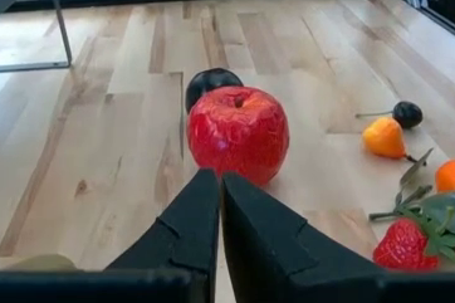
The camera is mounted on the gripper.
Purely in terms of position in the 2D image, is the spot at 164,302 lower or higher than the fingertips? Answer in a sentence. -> The spot at 164,302 is lower in the 2D image.
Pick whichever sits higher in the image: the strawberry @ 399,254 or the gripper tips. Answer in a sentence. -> The gripper tips are higher in the image.
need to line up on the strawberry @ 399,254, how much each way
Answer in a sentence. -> You'd go 12.0cm right and 10.5cm down.
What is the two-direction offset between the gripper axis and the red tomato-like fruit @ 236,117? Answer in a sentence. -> The gripper should go 2.9cm right and 4.5cm down.
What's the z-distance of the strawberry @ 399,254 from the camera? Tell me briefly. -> Close to 24.2cm.
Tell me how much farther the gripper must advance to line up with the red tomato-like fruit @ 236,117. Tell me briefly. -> Looks like 17.9cm.
